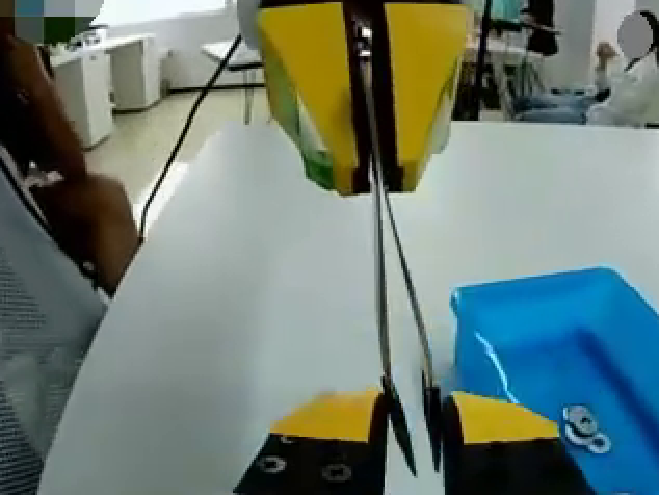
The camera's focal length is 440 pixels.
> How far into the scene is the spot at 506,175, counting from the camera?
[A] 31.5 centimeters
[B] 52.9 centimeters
B
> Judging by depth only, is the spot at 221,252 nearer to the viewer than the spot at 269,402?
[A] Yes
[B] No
B
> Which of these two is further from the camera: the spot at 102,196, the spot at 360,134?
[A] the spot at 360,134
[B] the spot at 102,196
B
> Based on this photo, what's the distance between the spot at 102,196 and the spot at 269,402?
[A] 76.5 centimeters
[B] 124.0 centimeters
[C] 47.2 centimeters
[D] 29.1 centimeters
A
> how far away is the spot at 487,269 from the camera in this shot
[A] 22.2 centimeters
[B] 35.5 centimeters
B
